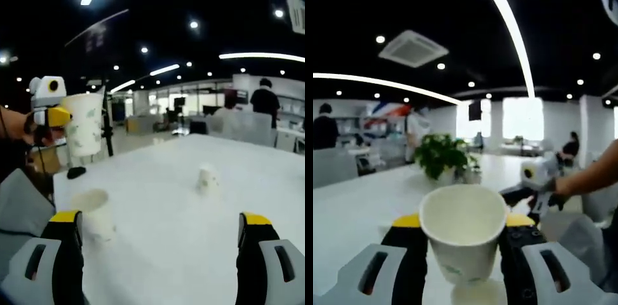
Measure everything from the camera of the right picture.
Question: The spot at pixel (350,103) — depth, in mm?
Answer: 3547 millimeters

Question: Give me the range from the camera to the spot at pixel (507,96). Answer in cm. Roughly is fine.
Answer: 524 centimeters

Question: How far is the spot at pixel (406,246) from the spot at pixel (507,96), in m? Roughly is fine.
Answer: 5.94 meters

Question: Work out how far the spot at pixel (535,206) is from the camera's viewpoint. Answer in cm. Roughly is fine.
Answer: 27 centimeters

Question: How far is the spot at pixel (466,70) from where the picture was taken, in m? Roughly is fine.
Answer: 3.59 meters

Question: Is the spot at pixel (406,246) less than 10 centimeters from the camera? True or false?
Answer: true

